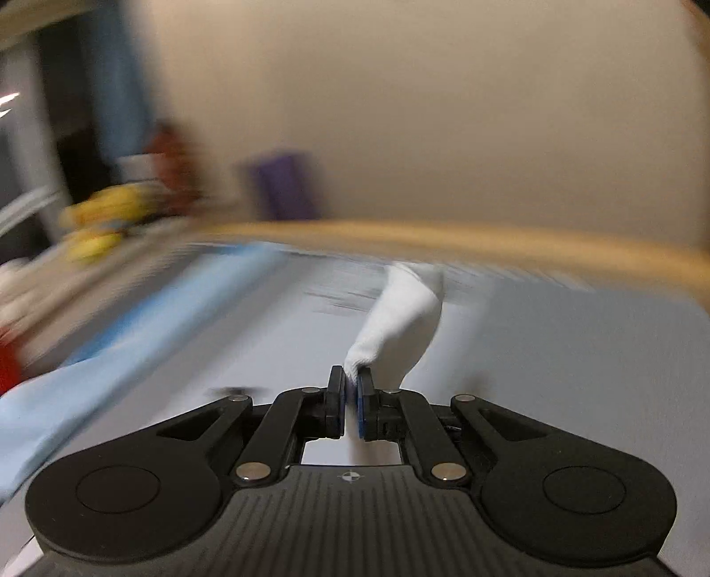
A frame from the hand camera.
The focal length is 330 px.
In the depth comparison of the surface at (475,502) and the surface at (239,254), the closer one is the surface at (475,502).
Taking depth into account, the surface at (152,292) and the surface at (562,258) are one thousand nineteen millimetres apart.
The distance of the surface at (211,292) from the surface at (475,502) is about seven hundred thirty-six millimetres.
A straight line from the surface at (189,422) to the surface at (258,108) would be one thousand one hundred forty-nine millimetres long.
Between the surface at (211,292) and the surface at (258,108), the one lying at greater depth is the surface at (258,108).
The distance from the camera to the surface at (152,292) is eight hundred seventy-three millimetres.
